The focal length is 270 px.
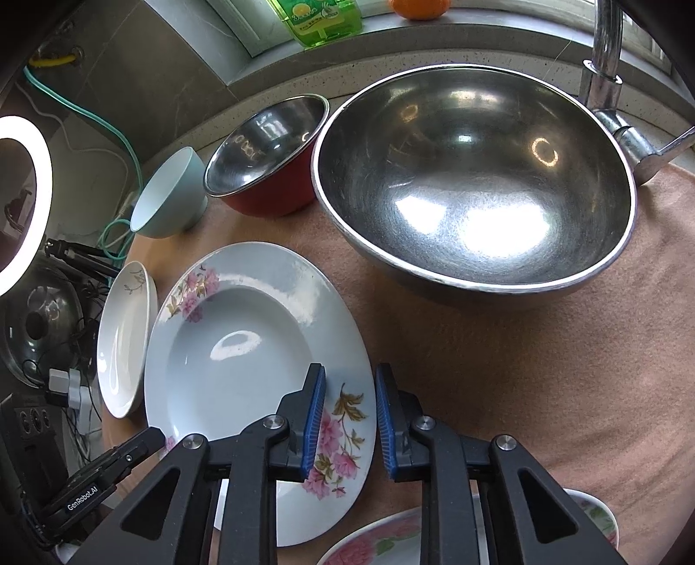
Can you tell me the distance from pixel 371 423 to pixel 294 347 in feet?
0.20

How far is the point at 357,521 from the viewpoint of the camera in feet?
0.38

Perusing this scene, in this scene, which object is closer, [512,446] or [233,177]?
[512,446]

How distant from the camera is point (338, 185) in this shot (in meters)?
0.11

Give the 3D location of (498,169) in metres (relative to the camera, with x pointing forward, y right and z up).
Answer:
(0.110, 0.077, 0.068)

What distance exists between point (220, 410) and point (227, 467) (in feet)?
0.37

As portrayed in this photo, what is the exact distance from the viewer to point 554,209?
9.2cm

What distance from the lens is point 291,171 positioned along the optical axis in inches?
5.68

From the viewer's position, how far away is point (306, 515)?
10.6cm

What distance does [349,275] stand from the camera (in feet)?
0.52

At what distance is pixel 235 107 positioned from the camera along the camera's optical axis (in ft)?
1.02

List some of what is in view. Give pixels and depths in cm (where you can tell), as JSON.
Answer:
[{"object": "big steel bowl", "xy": [474, 183], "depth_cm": 11.6}, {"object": "faucet", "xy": [608, 78]}, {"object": "red steel-lined bowl", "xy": [269, 157], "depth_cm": 20.1}, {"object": "small flowered dish", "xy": [382, 539]}, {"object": "deep pink-flowered plate", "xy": [243, 348], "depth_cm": 16.6}, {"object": "ring light", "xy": [26, 200]}]

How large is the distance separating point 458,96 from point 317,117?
103 mm

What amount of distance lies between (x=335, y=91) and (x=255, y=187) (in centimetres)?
25.6

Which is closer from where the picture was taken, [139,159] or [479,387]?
[479,387]

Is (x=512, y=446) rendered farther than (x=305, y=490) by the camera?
No

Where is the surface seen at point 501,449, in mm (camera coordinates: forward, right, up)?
(62, 45, -44)

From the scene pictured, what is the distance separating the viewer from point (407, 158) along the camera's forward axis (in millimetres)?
123
